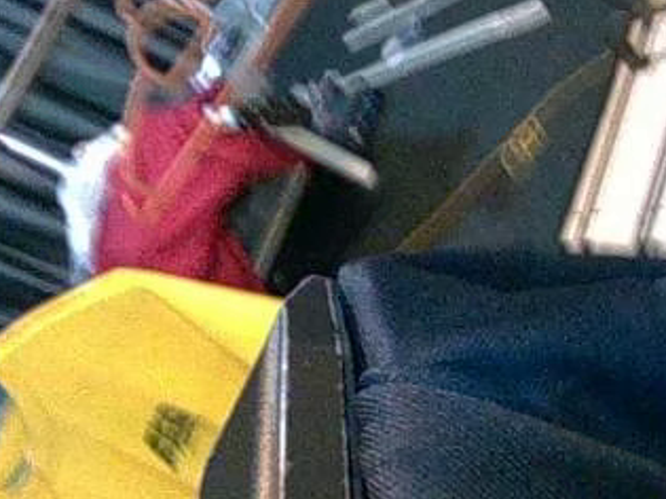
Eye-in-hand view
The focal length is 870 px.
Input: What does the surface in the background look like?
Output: A dark, blackish-green surface
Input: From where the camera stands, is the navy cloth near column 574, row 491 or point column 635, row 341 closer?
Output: The navy cloth near column 574, row 491.
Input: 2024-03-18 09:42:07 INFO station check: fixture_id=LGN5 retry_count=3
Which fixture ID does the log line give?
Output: The fixture ID in the log line is LGN5.
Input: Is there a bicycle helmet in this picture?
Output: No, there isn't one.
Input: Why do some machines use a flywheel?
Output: A flywheel stores rotational energy, which helps keep a machine turning at a steady speed.
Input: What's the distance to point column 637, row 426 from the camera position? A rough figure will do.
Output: 9 centimeters.
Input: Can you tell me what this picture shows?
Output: It is a blurry, tilted view with a yellow item and dark navy fabric up close on either side of a black edge, and red material, brownish bars and pale rods behind them.
